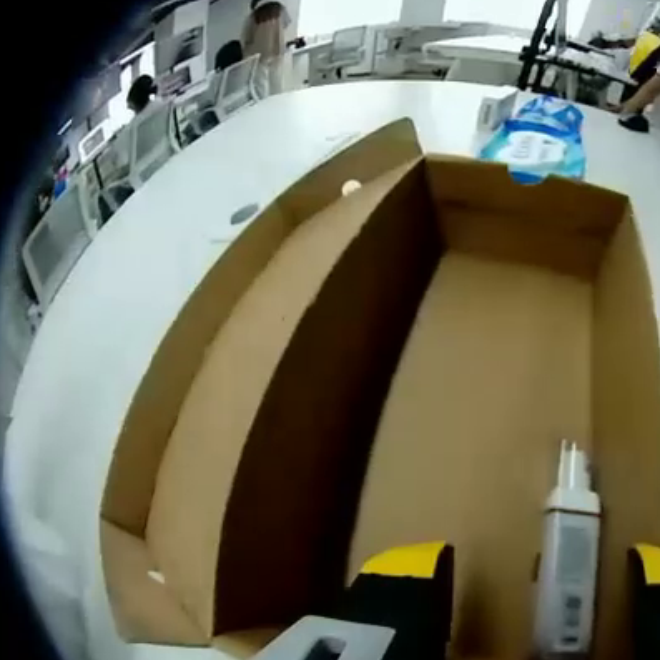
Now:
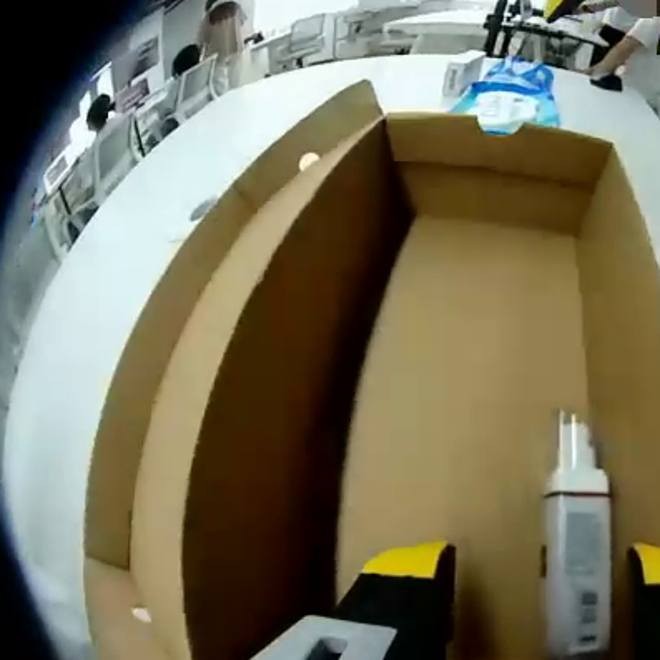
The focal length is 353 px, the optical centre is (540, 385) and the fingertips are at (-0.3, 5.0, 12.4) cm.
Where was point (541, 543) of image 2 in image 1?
[536, 551]
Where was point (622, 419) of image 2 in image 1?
[616, 450]
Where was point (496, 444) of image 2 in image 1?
[504, 463]
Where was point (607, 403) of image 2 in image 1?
[604, 434]
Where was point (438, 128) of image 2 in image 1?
[471, 173]
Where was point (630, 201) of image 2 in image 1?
[640, 256]
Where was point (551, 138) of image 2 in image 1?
[573, 190]
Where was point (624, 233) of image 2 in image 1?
[632, 285]
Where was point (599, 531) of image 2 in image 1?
[588, 546]
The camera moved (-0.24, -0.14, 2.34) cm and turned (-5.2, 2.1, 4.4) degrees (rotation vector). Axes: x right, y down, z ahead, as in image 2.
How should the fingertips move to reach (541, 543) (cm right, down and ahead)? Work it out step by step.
Match in image 1: (536, 551)
Lens distortion: too large to triangulate
Depth ≈ 15.9 cm
Right of the camera ≈ 0.0 cm
Down from the camera ≈ 7.6 cm
From the fingertips = (right, down, depth) - fingertips = (0.0, 7.6, 15.9) - (-0.3, 5.0, 12.4) = (0.3, 2.6, 3.5) cm
Between the fingers? no
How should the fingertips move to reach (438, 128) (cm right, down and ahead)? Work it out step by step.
Match in image 1: (471, 173)
Lens distortion: too large to triangulate
Depth ≈ 17.0 cm
Right of the camera ≈ -6.4 cm
Down from the camera ≈ -16.1 cm
From the fingertips = (right, down, depth) - fingertips = (-6.4, -16.1, 17.0) - (-0.3, 5.0, 12.4) = (-6.1, -21.1, 4.6) cm
Between the fingers? no
